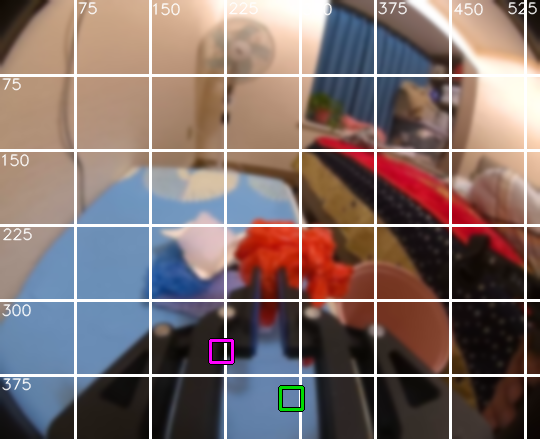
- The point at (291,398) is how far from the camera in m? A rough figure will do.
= 0.14
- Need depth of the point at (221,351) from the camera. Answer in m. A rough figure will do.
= 0.06
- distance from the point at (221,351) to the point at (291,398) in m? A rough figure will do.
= 0.15
